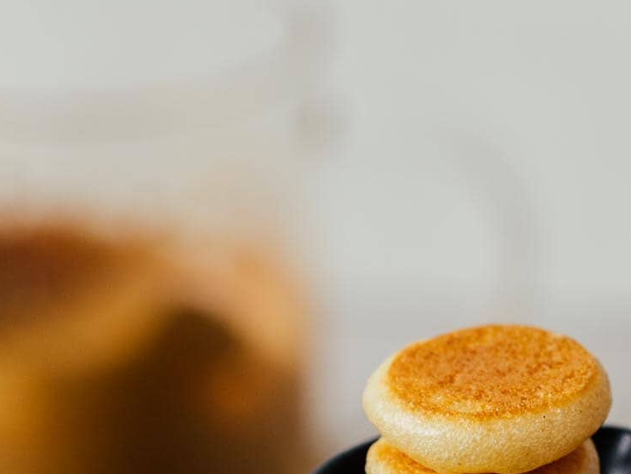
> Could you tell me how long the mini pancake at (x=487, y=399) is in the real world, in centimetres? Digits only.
2.4
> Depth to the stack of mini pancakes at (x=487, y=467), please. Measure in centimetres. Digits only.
24.0
